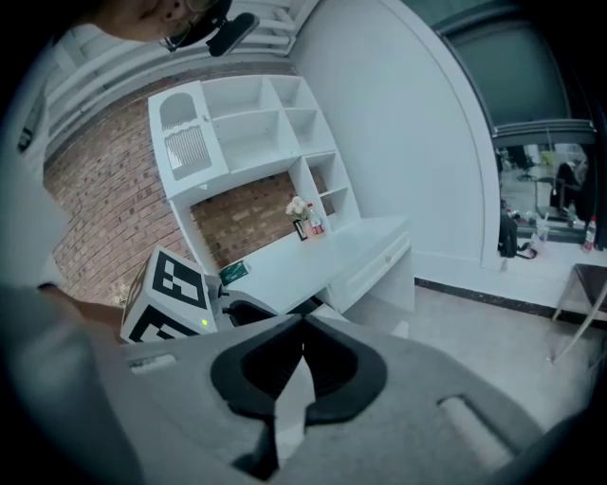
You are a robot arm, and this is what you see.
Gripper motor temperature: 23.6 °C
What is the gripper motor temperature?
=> 23.6 °C
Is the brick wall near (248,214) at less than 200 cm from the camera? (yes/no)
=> Yes.
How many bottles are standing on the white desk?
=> One bottle
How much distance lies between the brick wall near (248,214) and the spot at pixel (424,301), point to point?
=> 154.8 cm.
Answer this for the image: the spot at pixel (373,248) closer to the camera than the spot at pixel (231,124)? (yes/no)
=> Yes.
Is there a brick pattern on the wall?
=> Yes, the wall behind the shelves has a brick pattern.
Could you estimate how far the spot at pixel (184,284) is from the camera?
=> 10.4 cm.
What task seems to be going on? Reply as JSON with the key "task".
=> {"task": "using a hand-held gripper near a white desk with shelves"}
